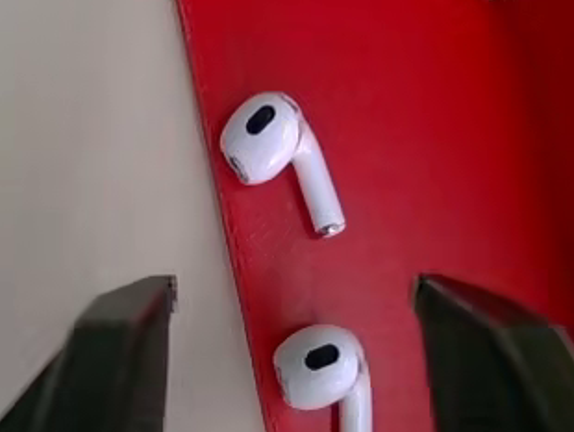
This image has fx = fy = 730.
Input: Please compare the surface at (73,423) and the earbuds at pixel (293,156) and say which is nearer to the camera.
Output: the surface at (73,423)
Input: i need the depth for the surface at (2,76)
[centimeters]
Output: around 16.2 cm
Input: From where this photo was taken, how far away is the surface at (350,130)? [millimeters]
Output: around 176 mm
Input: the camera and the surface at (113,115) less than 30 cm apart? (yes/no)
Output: yes
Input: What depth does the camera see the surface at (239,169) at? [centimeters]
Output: around 16.1 cm
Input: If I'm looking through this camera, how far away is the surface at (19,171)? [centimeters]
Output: around 16.0 cm
